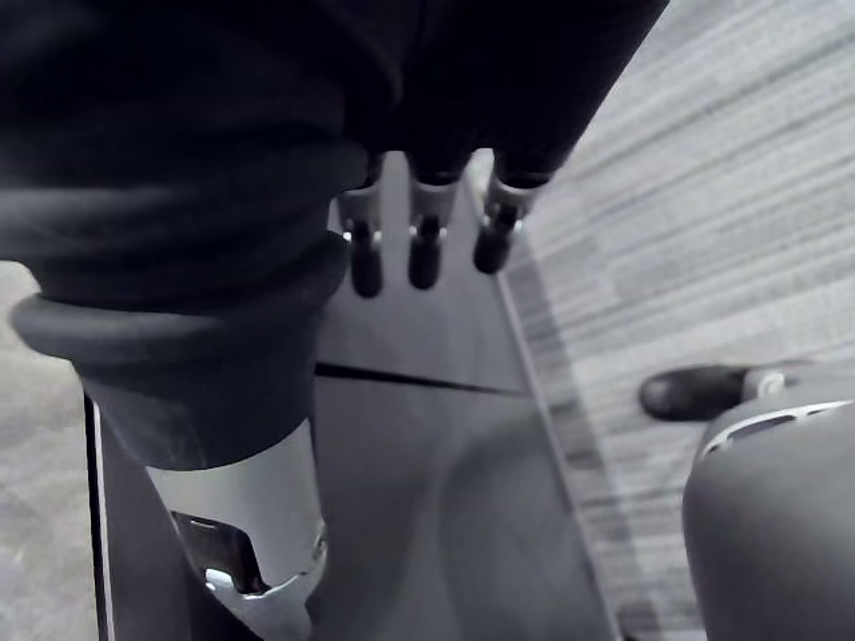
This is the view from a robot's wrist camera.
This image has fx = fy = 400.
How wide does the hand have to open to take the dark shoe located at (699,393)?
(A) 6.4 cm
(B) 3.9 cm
(A) 6.4 cm
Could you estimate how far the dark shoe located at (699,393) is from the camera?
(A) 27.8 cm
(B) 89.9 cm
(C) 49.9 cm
(C) 49.9 cm
